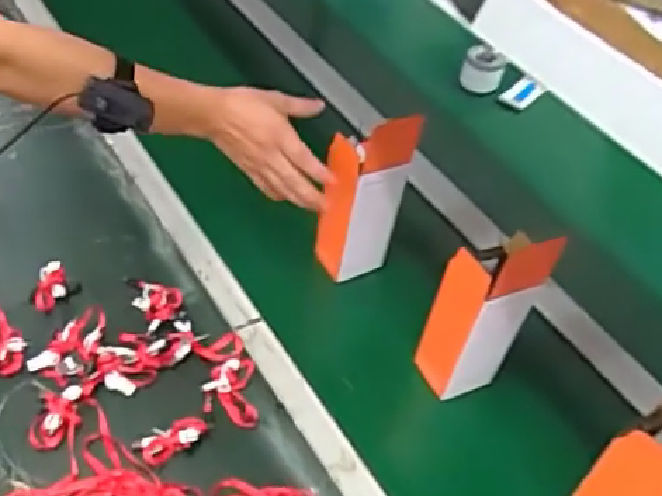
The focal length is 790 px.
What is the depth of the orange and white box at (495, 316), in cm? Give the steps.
Opposite edges: (524, 235), (435, 396)
Physical size ≈ 18.5 cm
Size in the image = √((524 - 435)² + (396 - 235)²) = 184 px
Depth = focal length · physical size / size in the image = 790 · 18.5 / 184 = 79.4 cm
